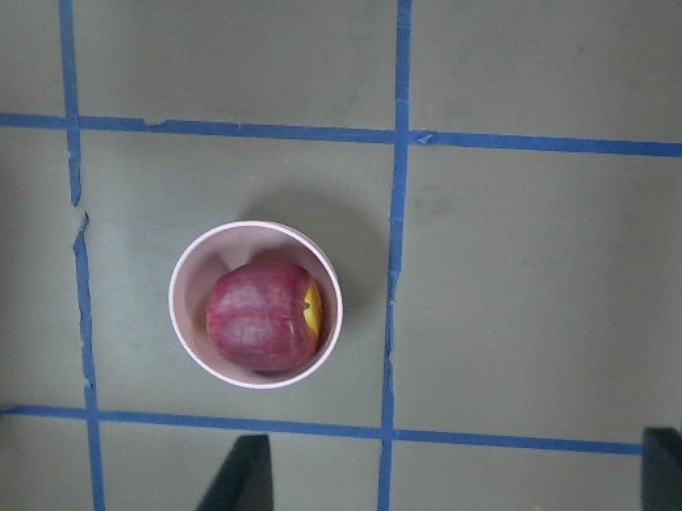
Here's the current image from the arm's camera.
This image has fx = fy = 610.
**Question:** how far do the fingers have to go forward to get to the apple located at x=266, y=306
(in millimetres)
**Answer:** 243 mm

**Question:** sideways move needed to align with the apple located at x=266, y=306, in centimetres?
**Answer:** 10.8 cm to the left

